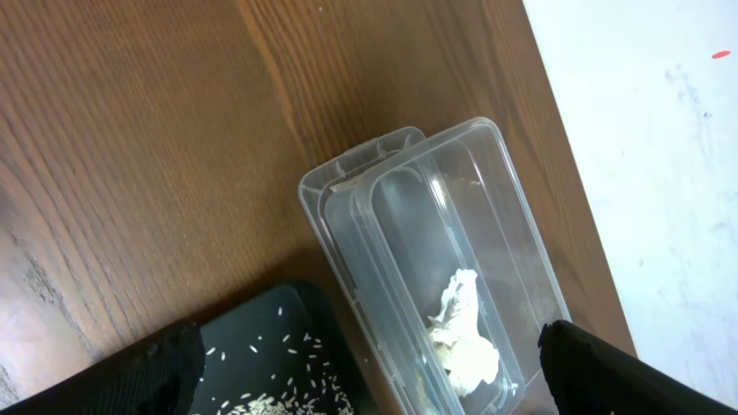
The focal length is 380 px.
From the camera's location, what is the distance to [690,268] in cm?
44.9

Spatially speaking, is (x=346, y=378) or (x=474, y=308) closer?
(x=346, y=378)

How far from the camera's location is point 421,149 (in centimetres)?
25.5

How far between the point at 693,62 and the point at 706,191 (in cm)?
14.0

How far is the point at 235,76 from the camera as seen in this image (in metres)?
0.30

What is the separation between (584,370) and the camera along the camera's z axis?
7.7cm

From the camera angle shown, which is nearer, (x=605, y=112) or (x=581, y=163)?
(x=605, y=112)

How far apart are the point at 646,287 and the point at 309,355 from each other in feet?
1.52

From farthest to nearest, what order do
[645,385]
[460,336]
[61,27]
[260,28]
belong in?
[460,336], [260,28], [61,27], [645,385]

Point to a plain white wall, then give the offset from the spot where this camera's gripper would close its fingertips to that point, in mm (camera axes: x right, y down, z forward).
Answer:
[669, 173], offset (342, -74, 329)

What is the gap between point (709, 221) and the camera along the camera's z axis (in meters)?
0.41

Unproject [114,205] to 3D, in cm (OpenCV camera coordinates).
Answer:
(-17.8, -0.2, 25.6)

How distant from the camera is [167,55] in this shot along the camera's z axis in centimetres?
27.7

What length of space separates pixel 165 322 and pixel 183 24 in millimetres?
223

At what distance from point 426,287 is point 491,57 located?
28.2 cm

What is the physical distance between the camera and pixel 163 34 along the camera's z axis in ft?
0.91

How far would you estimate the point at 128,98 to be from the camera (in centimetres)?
26.4

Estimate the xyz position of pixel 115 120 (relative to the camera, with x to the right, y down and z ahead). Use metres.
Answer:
(-0.179, -0.062, 0.259)
